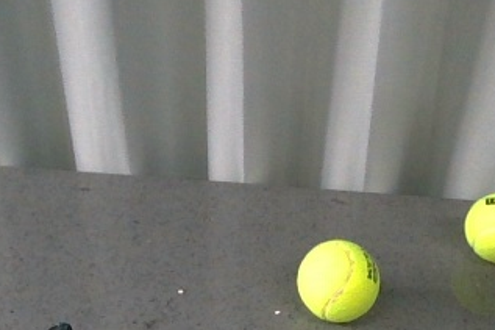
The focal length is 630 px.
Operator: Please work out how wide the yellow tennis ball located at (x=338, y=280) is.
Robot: 0.066m
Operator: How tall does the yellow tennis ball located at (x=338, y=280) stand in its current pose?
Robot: 0.062m
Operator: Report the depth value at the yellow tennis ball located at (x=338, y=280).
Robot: 0.486m
